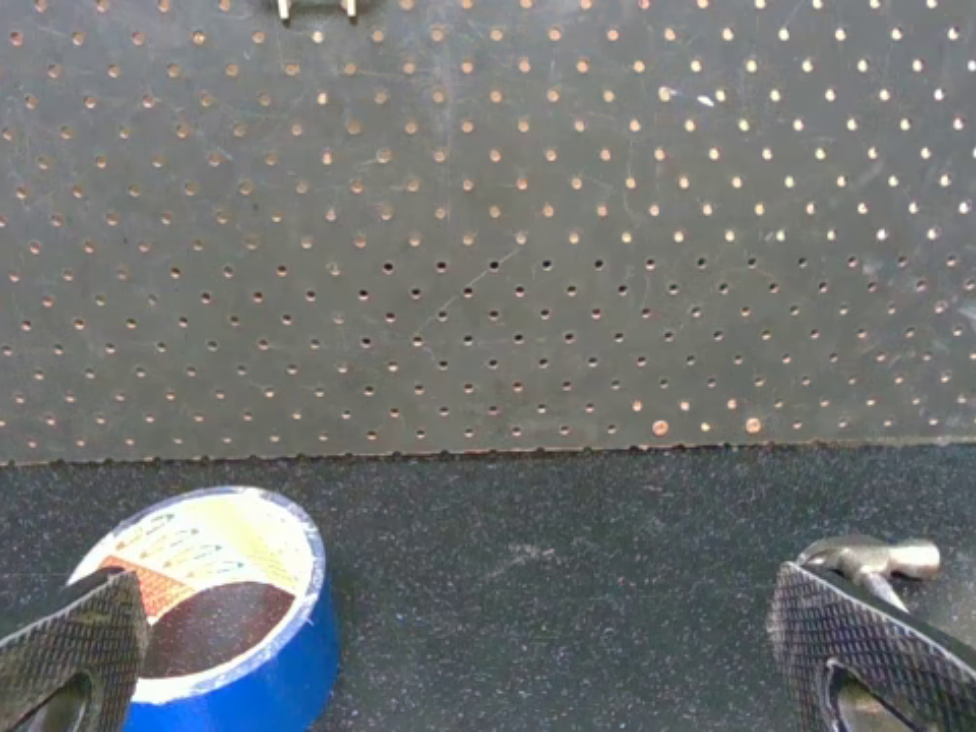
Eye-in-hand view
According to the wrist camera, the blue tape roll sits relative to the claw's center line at 11.5 cm down.
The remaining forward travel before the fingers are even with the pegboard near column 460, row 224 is 23.9 cm.
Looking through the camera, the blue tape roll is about 21.0 cm away.
